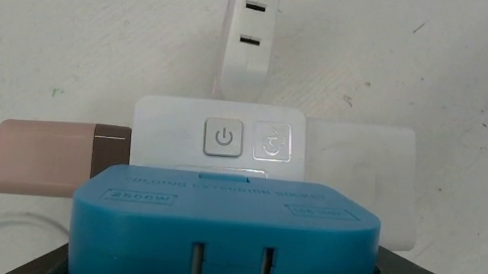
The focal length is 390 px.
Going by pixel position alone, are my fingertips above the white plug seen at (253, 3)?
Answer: No
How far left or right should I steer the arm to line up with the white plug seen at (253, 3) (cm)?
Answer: 1.1 centimetres right
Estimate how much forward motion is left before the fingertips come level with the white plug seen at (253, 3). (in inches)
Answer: Around 2.2 inches
